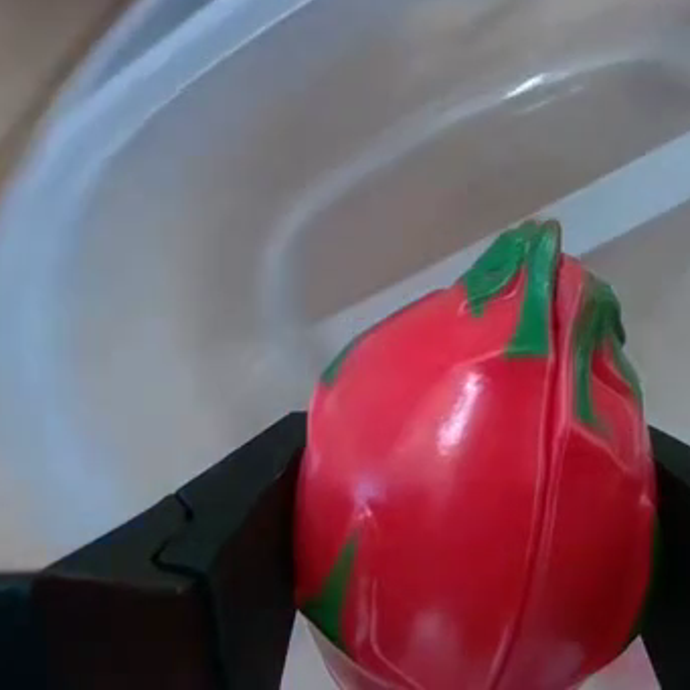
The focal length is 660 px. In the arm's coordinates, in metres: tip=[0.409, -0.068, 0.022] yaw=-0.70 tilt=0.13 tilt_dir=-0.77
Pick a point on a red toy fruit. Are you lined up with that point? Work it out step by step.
Red toy fruit: at (478, 492)
Going straight down, the gripper lands at: (468, 445)
Error right in the image ≈ -0.007 m
Error up in the image ≈ 0.015 m (measured in the arm's xy plane; from this camera angle, the point appears below the landing spot)
Image right, in the arm's axes = (cos(yaw), sin(yaw)) = (cos(-0.70), sin(-0.70)) = (0.765, -0.644)
Image up, in the arm's axes = (-sin(yaw), cos(yaw)) = (0.644, 0.765)
Move = error right · image right + error up · image up = -0.007 · (0.765, -0.644) + 0.015 · (0.644, 0.765) = (0.004, 0.016) m
Goal = tip + move = (0.409, -0.068) + (0.004, 0.016) = (0.413, -0.052) m
Distance to move = √(0.004² + 0.016²) = 0.016 m
Lined up (within 0.02 m)? 0.016 < 0.02, so yes
